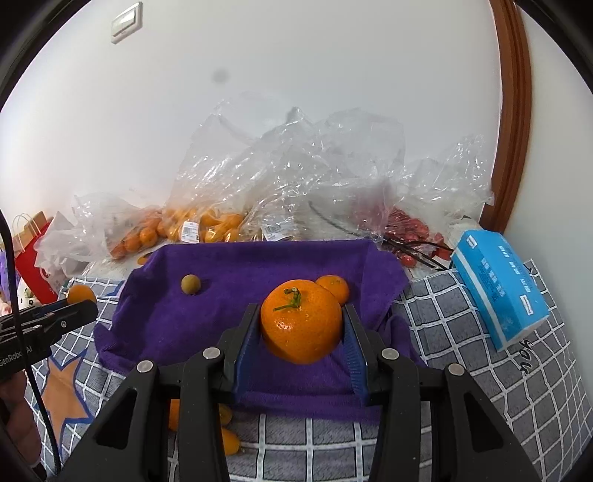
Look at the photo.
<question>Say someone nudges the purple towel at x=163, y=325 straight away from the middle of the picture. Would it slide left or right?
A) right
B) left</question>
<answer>B</answer>
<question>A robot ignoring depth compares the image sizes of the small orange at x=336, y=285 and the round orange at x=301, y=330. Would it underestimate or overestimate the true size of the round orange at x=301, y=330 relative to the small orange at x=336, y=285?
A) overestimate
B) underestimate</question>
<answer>A</answer>
